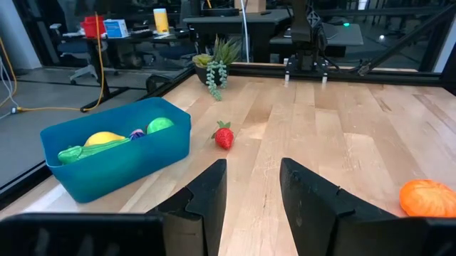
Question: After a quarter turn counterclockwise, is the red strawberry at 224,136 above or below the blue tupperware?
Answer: above

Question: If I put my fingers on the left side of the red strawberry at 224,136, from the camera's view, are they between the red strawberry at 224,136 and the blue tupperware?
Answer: yes

